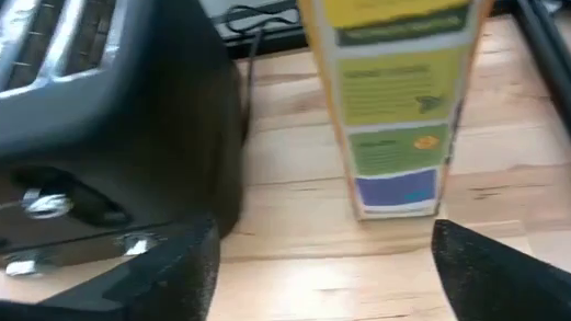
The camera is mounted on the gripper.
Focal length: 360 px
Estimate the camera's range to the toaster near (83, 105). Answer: I'd say 20.9 centimeters.
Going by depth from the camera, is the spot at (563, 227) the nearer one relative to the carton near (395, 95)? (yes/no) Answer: no
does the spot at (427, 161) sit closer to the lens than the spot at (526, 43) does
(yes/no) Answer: yes
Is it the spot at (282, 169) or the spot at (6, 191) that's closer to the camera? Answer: The spot at (6, 191), it seems.
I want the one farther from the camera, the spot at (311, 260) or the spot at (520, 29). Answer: Farther: the spot at (520, 29)
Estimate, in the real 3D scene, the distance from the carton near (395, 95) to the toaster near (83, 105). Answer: About 17.4 centimeters apart.
